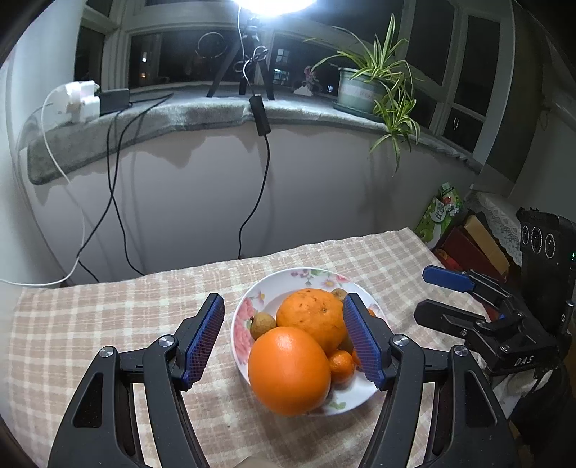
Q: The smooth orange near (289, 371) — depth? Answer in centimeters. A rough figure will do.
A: 13 centimeters.
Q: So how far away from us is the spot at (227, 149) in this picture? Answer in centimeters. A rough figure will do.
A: About 35 centimeters from the camera.
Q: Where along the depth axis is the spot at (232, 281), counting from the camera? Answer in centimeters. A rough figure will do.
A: It's roughly 29 centimeters from the lens.
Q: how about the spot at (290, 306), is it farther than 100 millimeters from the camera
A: Yes.
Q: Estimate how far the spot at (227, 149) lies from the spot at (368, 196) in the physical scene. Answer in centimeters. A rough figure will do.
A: It's about 39 centimeters.
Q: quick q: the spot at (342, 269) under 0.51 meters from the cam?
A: Yes.
